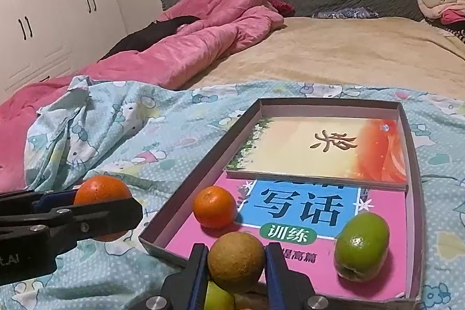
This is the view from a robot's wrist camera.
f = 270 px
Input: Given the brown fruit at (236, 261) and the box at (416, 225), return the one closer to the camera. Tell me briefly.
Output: the brown fruit
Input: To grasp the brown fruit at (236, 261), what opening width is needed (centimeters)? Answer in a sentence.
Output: It's about 2.3cm across.
